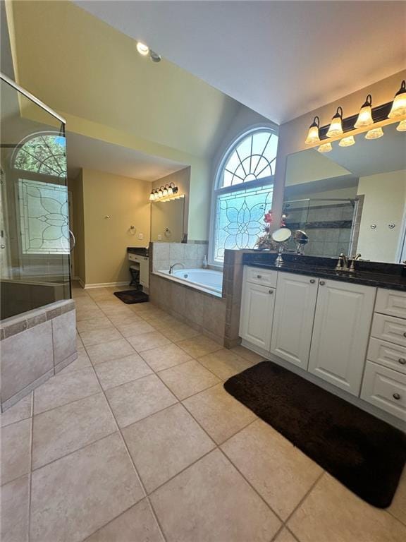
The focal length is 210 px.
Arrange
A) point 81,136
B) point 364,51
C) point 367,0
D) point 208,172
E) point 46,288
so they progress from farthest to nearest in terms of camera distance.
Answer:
point 208,172, point 81,136, point 46,288, point 364,51, point 367,0

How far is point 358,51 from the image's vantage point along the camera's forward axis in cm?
152

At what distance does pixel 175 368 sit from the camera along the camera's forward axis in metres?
1.81

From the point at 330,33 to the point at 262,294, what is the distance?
192cm

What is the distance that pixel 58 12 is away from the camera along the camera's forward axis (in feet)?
6.56

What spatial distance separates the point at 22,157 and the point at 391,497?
4484 mm

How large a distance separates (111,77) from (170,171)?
5.69 feet

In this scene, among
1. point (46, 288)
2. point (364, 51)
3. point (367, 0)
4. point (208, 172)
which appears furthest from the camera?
point (208, 172)

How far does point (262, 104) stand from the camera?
2178mm

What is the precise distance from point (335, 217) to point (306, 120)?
110cm

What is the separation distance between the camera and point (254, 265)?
6.69 feet

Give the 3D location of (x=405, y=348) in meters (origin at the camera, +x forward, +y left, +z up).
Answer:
(1.21, -1.17, -0.45)

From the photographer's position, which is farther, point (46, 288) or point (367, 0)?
point (46, 288)

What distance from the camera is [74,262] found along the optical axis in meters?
5.09

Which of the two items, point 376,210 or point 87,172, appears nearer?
point 376,210

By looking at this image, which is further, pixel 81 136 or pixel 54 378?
pixel 81 136

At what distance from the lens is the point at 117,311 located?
314cm

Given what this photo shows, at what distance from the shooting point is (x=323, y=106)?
209 centimetres

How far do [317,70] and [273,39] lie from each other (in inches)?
18.8

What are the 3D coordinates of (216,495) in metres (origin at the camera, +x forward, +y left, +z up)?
(0.92, -0.06, -0.98)

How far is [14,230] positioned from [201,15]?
2963mm

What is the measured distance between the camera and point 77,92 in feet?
8.33

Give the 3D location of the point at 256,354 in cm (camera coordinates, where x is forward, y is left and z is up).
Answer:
(212, -54, -84)
